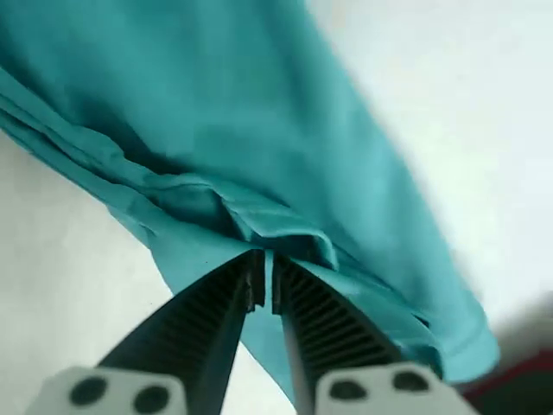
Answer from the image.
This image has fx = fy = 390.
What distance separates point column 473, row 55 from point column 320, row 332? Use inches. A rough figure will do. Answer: approximately 5 inches
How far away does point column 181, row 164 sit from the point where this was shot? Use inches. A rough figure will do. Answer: approximately 6 inches
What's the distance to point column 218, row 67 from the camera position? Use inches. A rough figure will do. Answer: approximately 6 inches
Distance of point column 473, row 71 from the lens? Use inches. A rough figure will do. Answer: approximately 6 inches
